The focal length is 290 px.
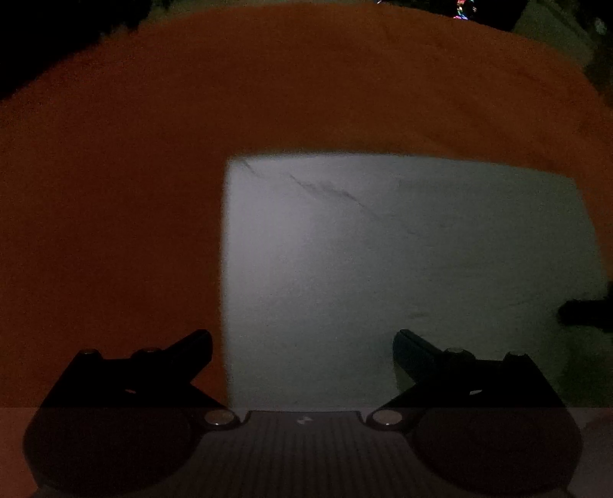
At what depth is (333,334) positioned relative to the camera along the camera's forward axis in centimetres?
13.9

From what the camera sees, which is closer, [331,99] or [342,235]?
[342,235]

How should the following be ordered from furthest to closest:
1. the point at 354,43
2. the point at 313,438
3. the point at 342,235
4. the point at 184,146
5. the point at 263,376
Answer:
the point at 354,43
the point at 184,146
the point at 342,235
the point at 263,376
the point at 313,438

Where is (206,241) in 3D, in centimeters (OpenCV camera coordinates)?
(-6.6, -1.9, 18.6)

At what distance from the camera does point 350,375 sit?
13.3cm

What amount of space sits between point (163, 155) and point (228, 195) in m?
0.10

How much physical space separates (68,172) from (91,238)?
4.05 inches

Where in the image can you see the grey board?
(402, 276)

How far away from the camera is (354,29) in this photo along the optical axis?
0.28 metres

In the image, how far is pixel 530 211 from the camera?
166mm

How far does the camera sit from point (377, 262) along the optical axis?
0.15m

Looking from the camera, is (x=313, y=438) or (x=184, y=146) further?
(x=184, y=146)

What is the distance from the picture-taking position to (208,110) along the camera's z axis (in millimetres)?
224

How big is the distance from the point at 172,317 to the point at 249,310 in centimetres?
6.6

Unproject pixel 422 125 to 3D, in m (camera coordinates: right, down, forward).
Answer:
(0.110, -0.133, 0.223)

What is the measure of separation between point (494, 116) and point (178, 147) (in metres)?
0.33

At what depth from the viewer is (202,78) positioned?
0.787ft

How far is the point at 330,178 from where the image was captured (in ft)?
0.55

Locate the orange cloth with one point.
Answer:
[115, 211]
